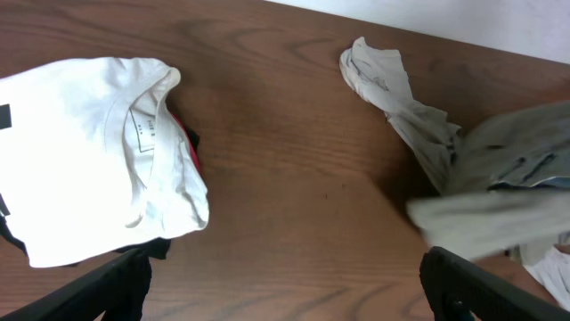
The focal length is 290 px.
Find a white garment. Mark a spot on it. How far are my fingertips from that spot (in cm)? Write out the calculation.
Where the fingertips would meet: pixel (283, 263), depth ~ 9.5 cm
White garment: pixel (103, 188), depth ~ 28.2 cm
Ahead = object depth - fingertip depth = 28.2 - 9.5 = 18.7 cm
Right of the fingertips ~ -17.9 cm
Down from the fingertips ~ -0.6 cm
Total distance = sqrt(ahead**2 + right**2 + down**2) = sqrt(18.7**2 + (-17.9)**2 + (-0.6)**2) = 25.9 cm
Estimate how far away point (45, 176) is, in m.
0.256
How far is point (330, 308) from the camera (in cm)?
43.7
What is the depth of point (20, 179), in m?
0.247
